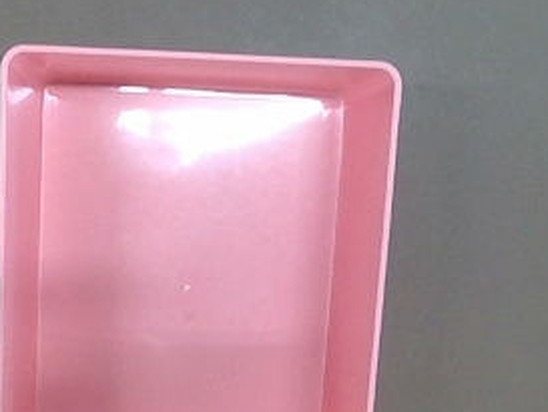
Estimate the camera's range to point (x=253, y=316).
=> 58.6 cm
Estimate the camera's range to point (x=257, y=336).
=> 58.8 cm
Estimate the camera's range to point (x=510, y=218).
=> 60.4 cm
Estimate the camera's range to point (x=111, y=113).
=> 56.1 cm
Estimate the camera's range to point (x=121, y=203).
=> 56.6 cm
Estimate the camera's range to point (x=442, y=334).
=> 60.4 cm
